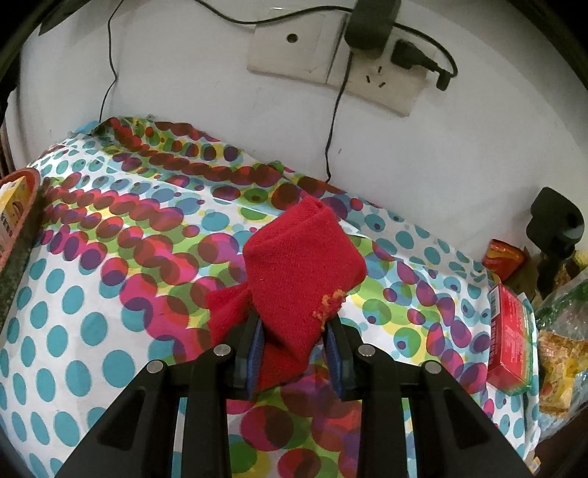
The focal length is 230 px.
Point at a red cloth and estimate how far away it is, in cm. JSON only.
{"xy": [303, 266], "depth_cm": 9.0}
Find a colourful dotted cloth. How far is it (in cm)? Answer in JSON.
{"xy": [154, 210], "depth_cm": 18.1}
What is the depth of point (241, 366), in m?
0.070
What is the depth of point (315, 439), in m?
0.092
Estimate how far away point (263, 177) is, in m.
0.234
